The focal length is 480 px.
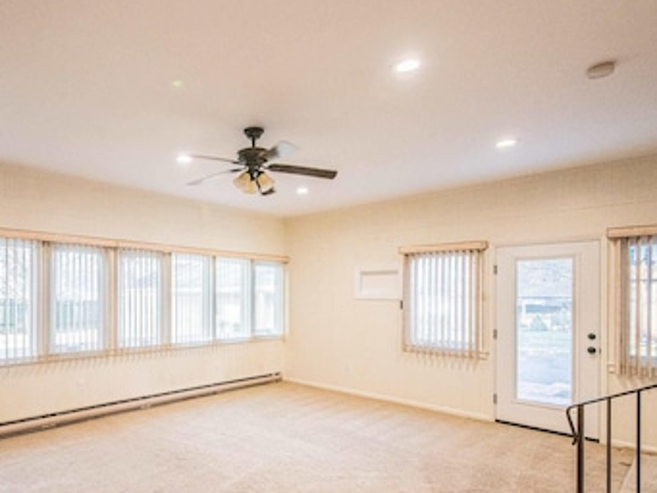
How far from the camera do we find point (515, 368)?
568cm

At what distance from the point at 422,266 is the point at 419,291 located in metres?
0.32

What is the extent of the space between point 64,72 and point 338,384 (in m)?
5.57

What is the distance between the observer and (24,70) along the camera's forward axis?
2537mm

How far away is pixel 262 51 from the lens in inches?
102

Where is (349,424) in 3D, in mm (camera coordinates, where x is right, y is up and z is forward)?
(173, -1947, 5238)

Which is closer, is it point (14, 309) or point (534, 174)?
point (14, 309)

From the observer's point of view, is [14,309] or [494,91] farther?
[14,309]

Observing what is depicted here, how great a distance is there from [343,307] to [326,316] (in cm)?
35

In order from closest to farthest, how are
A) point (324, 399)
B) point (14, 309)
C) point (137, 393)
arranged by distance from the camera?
point (14, 309) → point (137, 393) → point (324, 399)

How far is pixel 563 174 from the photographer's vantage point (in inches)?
219

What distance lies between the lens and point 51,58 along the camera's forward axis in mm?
2450

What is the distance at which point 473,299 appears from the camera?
5958 millimetres

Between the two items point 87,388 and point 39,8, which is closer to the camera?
point 39,8

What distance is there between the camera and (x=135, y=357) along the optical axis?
542cm

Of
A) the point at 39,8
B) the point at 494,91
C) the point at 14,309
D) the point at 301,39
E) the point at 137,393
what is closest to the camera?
the point at 39,8

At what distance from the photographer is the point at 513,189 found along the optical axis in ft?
19.1

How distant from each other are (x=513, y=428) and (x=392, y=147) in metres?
3.31

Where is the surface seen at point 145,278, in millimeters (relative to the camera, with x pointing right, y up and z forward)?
(-2302, -400, 5608)

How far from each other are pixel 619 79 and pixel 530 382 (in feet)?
11.0

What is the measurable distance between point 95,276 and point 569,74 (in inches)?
182

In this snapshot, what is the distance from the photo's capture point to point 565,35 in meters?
2.73

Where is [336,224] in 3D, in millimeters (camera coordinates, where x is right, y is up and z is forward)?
(20, 298, 7202)
